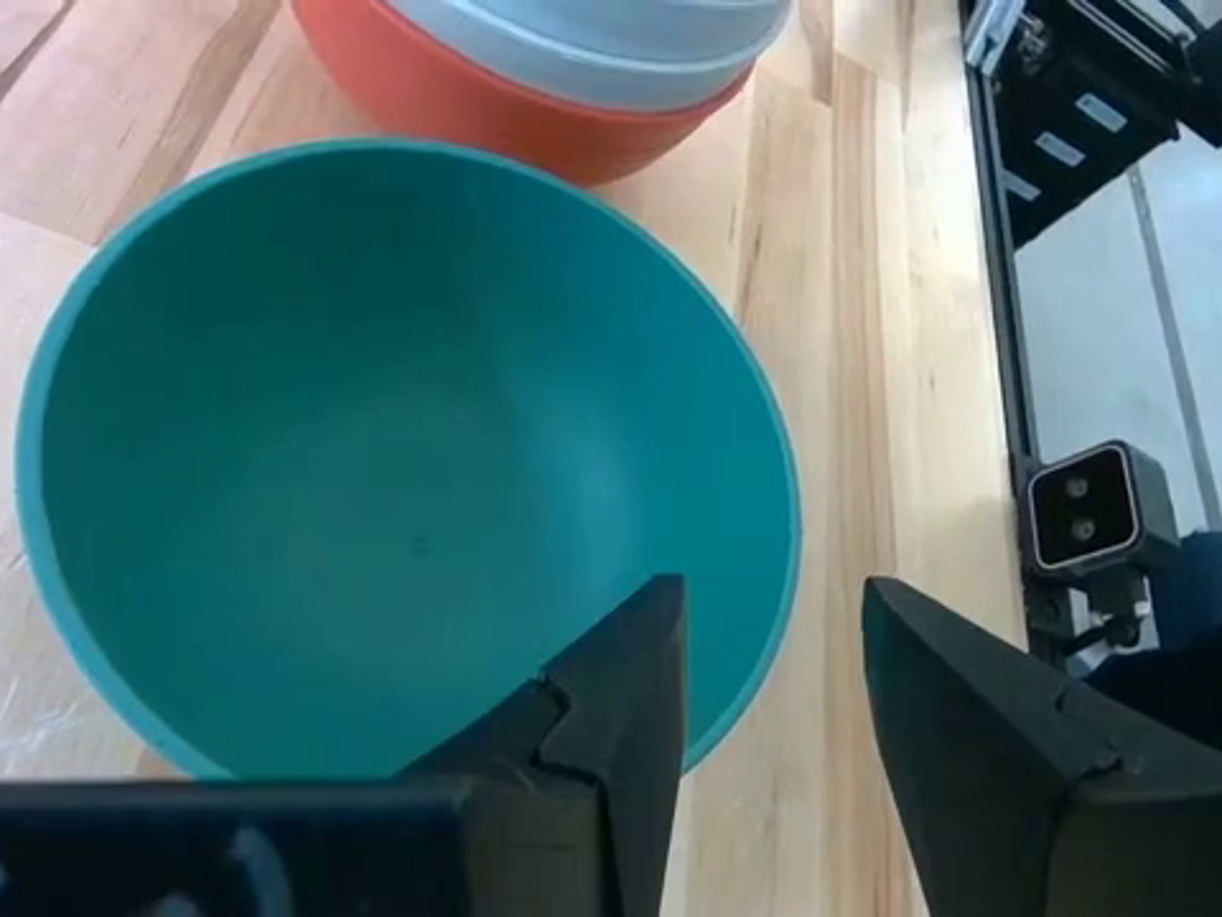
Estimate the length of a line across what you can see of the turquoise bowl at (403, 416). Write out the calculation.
Actual size ≈ 14.6 cm
Edge pixels: (19, 458), (790, 458)
Apparent size = 790 - 19 = 771 px
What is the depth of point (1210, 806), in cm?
4.4
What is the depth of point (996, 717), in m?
0.07
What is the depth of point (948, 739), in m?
0.08
